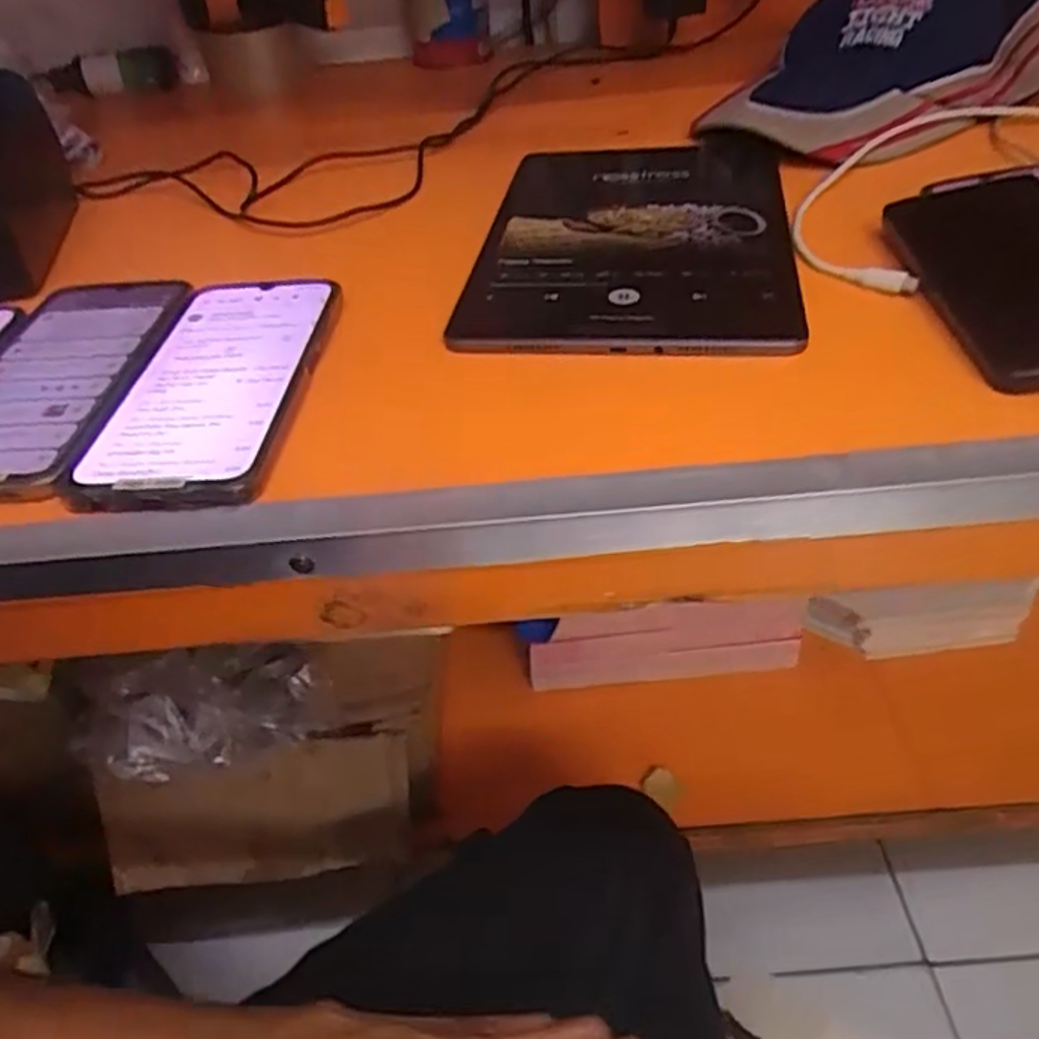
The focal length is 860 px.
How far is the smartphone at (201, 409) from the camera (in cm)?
38.3
